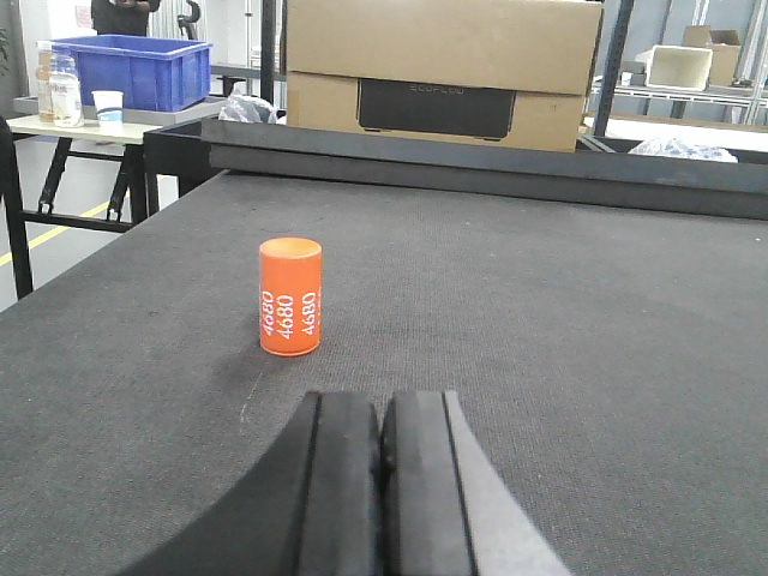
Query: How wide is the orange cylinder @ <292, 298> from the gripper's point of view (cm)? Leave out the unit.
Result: 4.4
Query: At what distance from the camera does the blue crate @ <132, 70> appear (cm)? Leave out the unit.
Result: 145.7
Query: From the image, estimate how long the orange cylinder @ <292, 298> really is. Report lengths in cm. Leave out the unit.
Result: 9.0
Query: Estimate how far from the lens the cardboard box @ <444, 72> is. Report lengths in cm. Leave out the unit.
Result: 89.3
